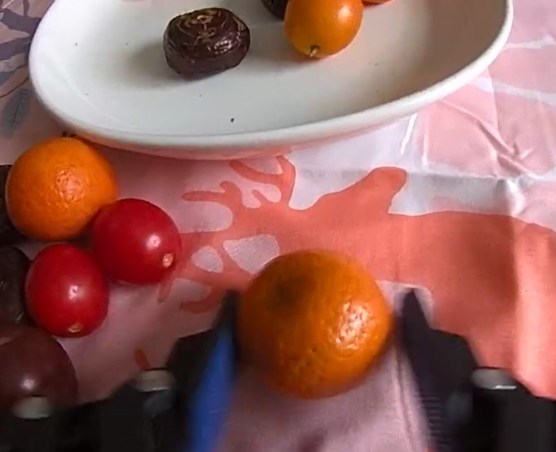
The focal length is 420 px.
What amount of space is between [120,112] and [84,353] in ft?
0.343

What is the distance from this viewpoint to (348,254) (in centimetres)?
13.9

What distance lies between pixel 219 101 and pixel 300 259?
0.099 metres

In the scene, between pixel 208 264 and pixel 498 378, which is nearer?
pixel 498 378

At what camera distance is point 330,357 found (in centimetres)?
9.4

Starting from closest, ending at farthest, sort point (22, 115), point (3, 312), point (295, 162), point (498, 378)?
1. point (498, 378)
2. point (3, 312)
3. point (295, 162)
4. point (22, 115)

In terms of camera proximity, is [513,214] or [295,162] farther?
[295,162]

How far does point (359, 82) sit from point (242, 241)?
8.6 centimetres

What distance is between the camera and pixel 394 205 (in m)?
0.146

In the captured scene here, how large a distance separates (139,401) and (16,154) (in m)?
0.173

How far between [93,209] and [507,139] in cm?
16.3

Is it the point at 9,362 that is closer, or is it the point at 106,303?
the point at 9,362

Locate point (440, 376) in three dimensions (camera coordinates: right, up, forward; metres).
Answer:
(0.033, -0.032, 0.079)

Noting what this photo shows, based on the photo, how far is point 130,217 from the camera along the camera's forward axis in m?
0.129

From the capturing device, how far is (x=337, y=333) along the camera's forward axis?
9.4cm

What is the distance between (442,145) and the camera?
156 millimetres

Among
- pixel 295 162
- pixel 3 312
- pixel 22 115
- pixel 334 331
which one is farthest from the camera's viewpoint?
pixel 22 115

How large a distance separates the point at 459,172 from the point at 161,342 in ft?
0.404

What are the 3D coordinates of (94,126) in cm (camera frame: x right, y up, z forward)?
(-6.5, 3.3, 13.5)

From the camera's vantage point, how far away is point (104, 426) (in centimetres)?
6.7

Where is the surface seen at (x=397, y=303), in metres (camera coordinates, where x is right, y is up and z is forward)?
(0.037, -0.025, 0.127)

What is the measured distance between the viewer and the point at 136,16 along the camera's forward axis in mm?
225

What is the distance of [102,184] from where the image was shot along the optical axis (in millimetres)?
138
